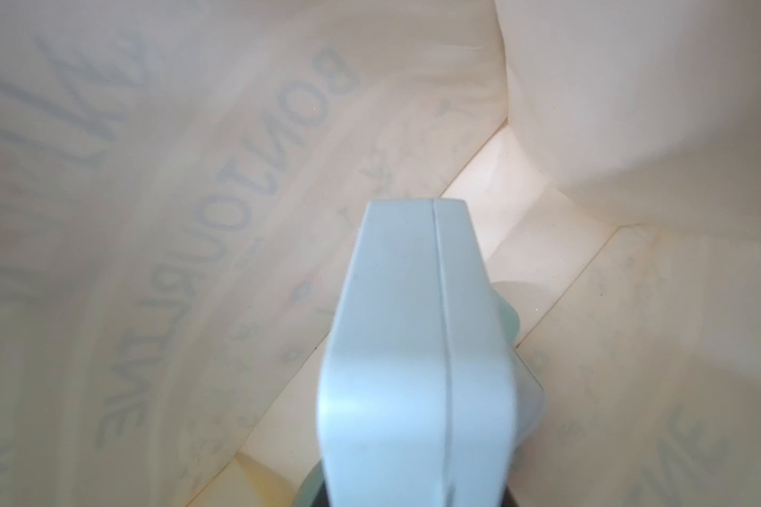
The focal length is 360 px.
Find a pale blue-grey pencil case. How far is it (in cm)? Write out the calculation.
Location: (413, 365)
Opposite edges: (317, 394), (518, 394)
Size in the image = 518 - 317 = 201 px
Actual size ~ 3.1 cm
Distance = focal length * actual size / size in the image = 360 * 3.1 / 201 = 5.6 cm
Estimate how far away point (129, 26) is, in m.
0.109
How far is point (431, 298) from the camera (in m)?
0.071
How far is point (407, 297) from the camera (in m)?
0.071
